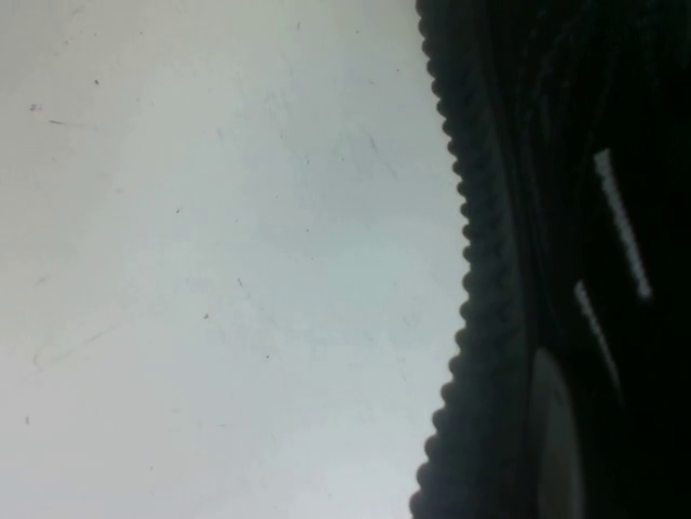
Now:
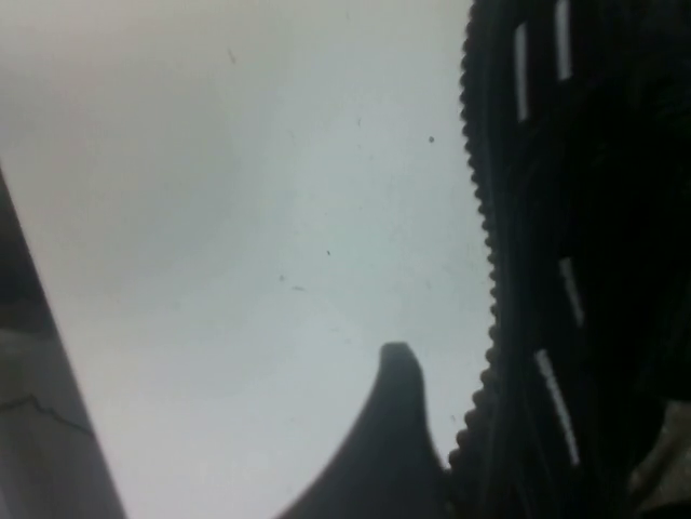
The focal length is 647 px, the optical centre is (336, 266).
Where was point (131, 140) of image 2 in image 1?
out of view
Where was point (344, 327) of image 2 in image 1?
[112, 170]
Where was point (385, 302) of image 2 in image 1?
[164, 145]
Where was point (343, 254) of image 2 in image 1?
[112, 82]
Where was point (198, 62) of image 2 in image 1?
out of view
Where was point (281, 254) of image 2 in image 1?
[28, 73]
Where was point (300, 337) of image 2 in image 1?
[53, 179]
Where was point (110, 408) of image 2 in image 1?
out of view
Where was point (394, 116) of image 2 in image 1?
out of view
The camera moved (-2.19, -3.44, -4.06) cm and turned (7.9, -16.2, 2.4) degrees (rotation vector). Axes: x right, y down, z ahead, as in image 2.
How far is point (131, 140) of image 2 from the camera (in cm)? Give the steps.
Match in image 1: out of view, so can't triangulate
Depth by eye ≈ 39.8 cm
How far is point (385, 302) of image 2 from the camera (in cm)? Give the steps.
Match in image 1: (164, 145)
Lens distortion: small
With the camera's turn undone = (164, 145) rotated by (-7.9, 16.2, -2.4) degrees = (349, 242)
Shift in y = 242 - 302 = -60 px
Pixels from centre = 242 - 266 = -24 px
Depth = (focal length × move down - pixels from centre × move ahead) / shift = (647 × (-3.44) - (-24) × (-4.06)) / (-60) = (-2225.68 - 97.44) / (-60) = -2323.12 / (-60) = 38.7 cm
